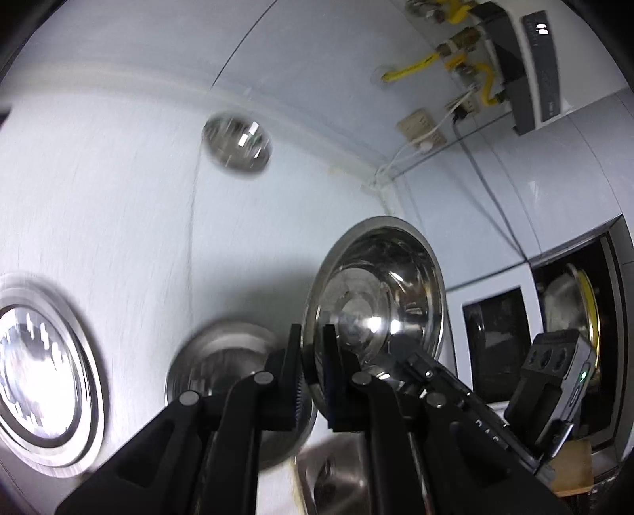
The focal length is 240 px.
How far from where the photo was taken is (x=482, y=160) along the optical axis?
500 mm

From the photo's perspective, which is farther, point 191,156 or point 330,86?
point 330,86

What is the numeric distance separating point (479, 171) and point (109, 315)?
2.634 feet

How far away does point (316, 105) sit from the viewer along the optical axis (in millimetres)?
429

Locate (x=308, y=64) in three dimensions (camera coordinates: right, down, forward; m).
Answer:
(-0.010, -0.367, 0.328)

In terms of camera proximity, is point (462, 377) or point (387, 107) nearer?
point (387, 107)

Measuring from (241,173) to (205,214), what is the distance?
11.2 centimetres

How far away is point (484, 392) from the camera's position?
1.422ft

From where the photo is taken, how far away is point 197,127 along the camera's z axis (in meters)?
0.348

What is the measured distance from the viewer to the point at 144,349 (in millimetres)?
212

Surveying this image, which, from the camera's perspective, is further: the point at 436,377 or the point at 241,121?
the point at 241,121

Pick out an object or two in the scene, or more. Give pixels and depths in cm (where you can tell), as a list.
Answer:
- pot (575, 309)
- small steel bowl (237, 147): 38.0 cm
- sink (337, 479)
- steel plate (40, 372)

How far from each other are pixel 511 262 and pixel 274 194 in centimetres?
55.8

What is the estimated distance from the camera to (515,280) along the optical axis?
0.417 metres

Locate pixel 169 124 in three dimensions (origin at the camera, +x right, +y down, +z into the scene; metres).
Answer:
(-0.246, -0.242, 0.309)

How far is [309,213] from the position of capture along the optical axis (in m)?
0.469

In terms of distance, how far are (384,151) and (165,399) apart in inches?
27.62

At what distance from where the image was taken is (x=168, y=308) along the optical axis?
0.815ft
